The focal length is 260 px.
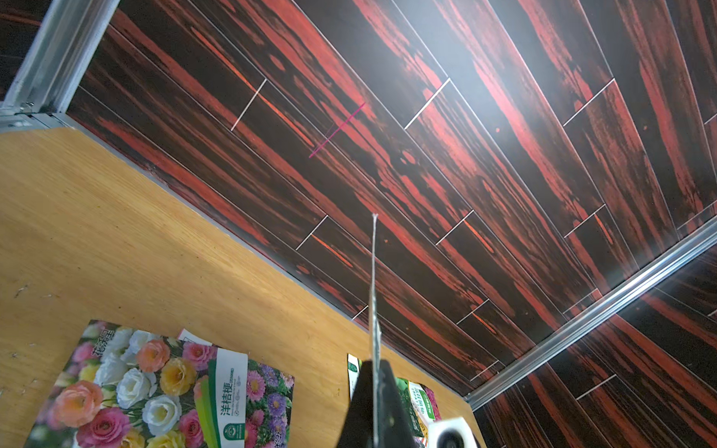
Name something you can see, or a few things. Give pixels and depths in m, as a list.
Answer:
- mixed-flower packet (133, 392): 0.268 m
- purple-aster packet (268, 400): 0.357 m

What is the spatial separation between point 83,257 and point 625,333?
1086 millimetres

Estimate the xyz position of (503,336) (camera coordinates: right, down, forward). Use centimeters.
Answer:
(42.4, 30.6, 72.4)

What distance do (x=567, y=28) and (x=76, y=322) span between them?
2.583 feet

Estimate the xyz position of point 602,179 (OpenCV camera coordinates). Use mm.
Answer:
(541, -93, 544)

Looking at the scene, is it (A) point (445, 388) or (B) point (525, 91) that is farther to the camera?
(A) point (445, 388)

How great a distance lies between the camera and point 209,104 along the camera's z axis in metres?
0.454

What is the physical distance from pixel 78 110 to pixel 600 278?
117.9cm

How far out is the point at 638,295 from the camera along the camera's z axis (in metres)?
0.650

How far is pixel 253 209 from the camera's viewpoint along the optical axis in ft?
1.764

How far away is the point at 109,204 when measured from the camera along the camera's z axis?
399 mm

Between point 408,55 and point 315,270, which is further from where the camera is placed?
point 315,270

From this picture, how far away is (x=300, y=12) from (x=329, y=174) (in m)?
0.242

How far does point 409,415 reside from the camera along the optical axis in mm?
522

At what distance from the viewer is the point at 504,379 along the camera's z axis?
77.2cm

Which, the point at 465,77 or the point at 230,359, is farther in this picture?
the point at 465,77

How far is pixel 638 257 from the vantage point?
636mm

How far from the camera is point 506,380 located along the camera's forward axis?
2.520 ft
